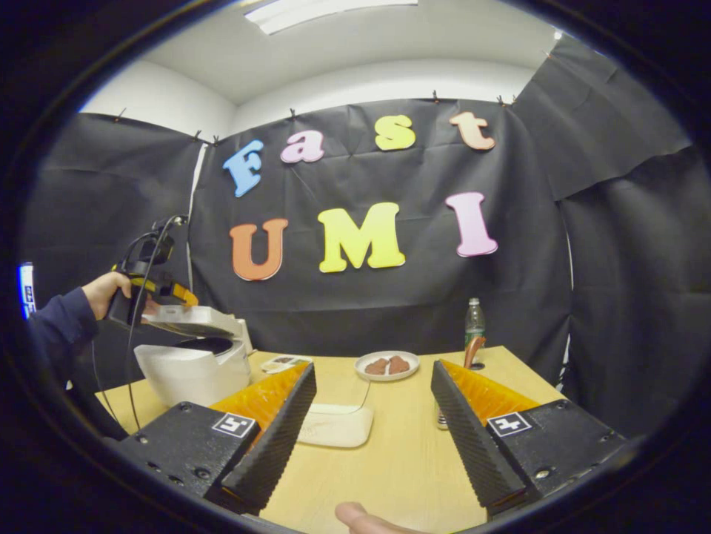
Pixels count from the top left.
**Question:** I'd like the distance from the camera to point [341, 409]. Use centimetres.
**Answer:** 45.2 centimetres

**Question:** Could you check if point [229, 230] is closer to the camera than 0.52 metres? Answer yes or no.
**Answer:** no

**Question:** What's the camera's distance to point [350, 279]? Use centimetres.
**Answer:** 98.1 centimetres

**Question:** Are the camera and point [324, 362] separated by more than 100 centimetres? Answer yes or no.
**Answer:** no

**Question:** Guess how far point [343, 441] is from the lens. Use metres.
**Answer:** 0.328 metres

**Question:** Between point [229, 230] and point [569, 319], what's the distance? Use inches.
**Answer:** 66.7 inches

